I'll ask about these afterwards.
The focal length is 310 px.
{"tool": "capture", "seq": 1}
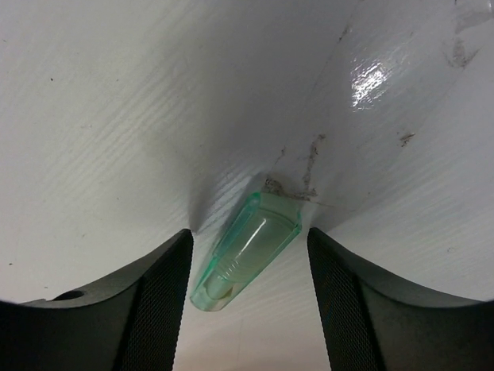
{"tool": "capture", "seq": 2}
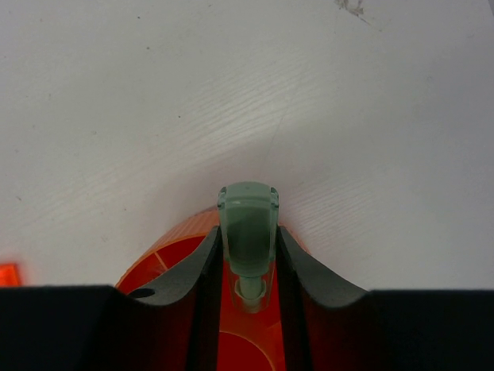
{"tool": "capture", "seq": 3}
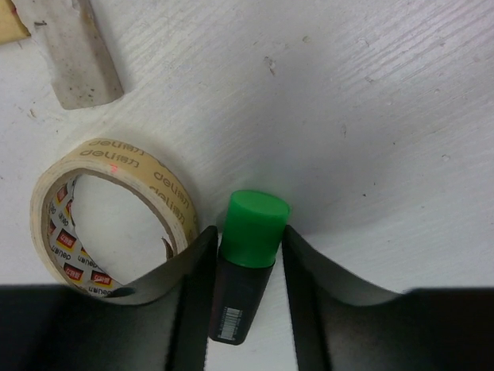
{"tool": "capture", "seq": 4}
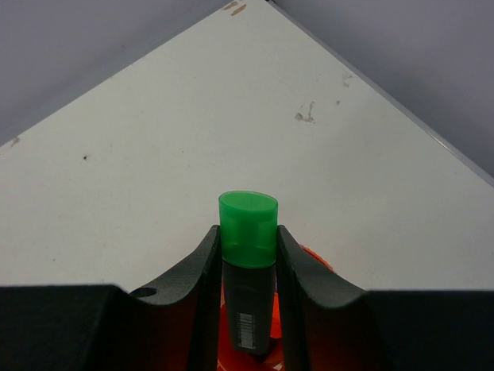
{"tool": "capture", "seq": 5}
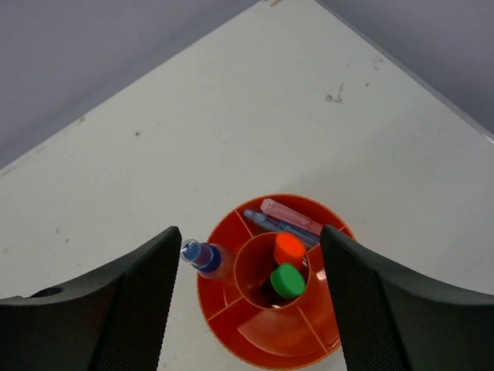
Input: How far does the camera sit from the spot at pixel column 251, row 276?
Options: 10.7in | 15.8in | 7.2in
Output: 10.7in
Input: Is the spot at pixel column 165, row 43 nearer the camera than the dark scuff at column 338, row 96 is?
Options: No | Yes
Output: No
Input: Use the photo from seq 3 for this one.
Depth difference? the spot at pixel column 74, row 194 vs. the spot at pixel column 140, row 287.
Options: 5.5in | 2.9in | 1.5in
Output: 2.9in
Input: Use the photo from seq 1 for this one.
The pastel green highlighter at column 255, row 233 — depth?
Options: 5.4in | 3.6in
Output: 5.4in
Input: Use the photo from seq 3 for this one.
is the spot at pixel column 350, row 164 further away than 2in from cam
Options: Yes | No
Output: Yes
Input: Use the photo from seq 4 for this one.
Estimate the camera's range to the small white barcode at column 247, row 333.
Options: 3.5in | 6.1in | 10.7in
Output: 6.1in
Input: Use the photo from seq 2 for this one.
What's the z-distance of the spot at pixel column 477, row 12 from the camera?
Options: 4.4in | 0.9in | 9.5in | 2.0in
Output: 9.5in
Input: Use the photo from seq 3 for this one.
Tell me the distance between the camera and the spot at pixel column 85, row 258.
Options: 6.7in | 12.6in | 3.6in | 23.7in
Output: 6.7in
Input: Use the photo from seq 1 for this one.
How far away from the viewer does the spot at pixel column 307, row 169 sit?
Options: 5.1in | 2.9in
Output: 5.1in
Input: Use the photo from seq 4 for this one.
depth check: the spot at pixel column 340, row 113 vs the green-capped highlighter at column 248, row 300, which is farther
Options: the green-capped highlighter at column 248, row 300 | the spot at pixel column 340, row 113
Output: the spot at pixel column 340, row 113
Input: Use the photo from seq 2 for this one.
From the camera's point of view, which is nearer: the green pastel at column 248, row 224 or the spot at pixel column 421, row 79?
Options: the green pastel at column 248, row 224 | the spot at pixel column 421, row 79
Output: the green pastel at column 248, row 224
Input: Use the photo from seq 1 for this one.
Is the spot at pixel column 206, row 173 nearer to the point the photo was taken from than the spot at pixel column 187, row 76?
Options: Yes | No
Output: No
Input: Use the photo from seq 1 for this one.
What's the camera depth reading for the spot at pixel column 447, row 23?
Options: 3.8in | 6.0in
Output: 3.8in
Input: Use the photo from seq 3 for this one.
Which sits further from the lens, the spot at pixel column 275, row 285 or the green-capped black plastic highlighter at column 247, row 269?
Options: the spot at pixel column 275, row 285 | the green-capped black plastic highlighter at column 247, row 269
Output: the spot at pixel column 275, row 285
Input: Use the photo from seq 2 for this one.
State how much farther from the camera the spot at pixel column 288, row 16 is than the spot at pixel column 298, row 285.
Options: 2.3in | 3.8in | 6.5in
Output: 6.5in
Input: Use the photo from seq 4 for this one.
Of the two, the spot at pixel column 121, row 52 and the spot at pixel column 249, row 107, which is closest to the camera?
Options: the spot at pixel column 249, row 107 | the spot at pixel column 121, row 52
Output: the spot at pixel column 249, row 107
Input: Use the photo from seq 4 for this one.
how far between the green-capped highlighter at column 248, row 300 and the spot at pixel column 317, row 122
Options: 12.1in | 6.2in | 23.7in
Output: 12.1in
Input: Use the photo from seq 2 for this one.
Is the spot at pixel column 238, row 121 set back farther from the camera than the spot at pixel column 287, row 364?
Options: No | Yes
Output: Yes
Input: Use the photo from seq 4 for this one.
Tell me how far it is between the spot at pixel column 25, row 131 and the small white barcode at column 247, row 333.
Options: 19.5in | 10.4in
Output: 19.5in
